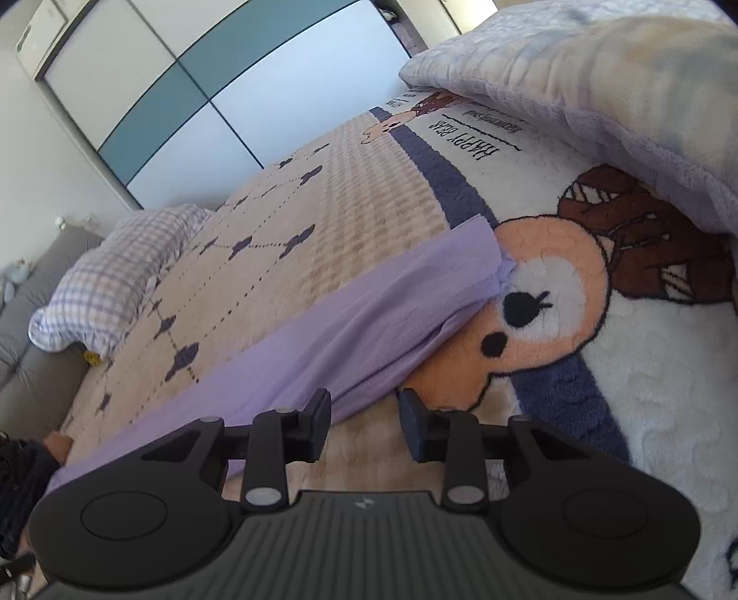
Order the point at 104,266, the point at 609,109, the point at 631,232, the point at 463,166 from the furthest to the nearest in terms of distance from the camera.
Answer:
the point at 104,266
the point at 463,166
the point at 631,232
the point at 609,109

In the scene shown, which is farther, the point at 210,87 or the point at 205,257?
the point at 210,87

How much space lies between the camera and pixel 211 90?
4.058 ft

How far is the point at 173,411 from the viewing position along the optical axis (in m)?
0.28

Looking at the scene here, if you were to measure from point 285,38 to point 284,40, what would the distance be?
1.5 centimetres

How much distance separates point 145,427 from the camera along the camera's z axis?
29.8cm

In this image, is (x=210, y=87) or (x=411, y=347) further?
(x=210, y=87)

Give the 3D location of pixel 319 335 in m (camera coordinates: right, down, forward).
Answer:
(-0.026, 0.013, 0.197)

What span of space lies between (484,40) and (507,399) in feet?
1.49

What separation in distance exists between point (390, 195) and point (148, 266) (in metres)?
0.85

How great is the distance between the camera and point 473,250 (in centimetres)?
18.6

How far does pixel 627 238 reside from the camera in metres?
0.13

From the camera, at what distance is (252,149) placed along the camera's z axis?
1.45 m

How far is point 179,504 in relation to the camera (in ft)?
0.16

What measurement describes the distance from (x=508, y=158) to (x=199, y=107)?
1.60m

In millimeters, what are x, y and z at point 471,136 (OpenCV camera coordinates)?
(126, -207, 352)

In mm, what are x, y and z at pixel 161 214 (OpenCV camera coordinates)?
(-726, -355, 1045)

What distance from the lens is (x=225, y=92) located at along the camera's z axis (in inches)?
49.34

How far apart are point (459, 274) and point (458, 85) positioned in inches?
12.04

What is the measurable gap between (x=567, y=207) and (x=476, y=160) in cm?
15.2

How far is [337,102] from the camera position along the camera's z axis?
1.32m

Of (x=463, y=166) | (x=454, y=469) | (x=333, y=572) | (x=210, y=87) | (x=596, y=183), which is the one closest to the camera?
(x=333, y=572)

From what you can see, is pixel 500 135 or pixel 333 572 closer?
pixel 333 572
